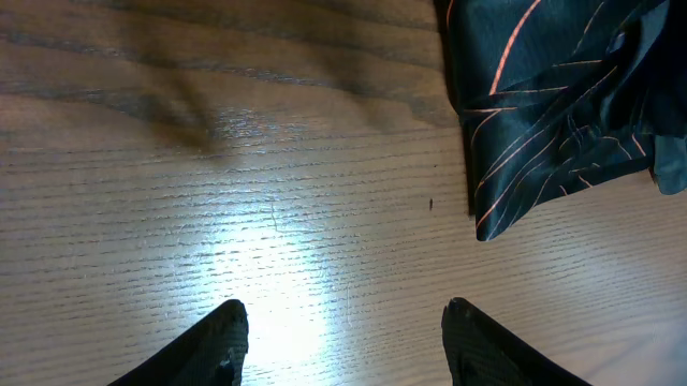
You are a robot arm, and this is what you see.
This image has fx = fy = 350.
[request] What's the z-distance of the surface at [563, 174] from the camera (metres)? Round it. Answer in a sentence.
[reply] Judging by eye, the surface at [563, 174] is 0.18 meters from the camera.
[request] From the camera's point of view, how much farther is the surface at [623, 349] than the surface at [534, 140] (metres)? Round it. Answer in a sentence.
[reply] The surface at [623, 349] sits deeper in the scene than the surface at [534, 140], by 0.11 meters.
[request] how far between the surface at [289, 350] and the surface at [534, 140]
(in metres) Round it. Reply in plain English.
[reply] Straight-line distance, the surface at [289, 350] to the surface at [534, 140]: 0.15 meters.
